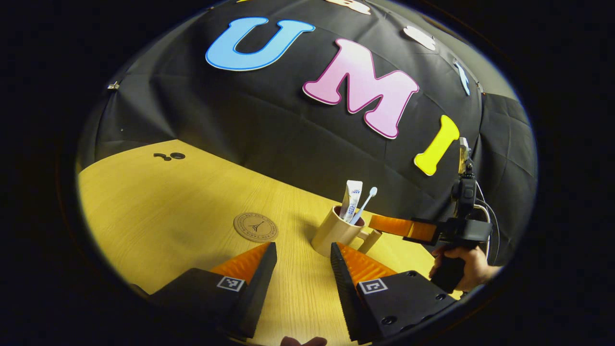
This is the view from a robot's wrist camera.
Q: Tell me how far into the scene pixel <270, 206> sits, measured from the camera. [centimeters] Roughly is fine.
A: about 37cm
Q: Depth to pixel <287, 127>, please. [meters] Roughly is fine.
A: about 0.43m
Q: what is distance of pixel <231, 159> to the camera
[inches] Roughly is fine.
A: about 20in
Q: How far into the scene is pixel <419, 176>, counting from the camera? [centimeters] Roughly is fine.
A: about 54cm
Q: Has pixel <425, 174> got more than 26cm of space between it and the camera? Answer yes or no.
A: yes
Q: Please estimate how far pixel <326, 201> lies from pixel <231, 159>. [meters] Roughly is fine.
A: about 0.39m
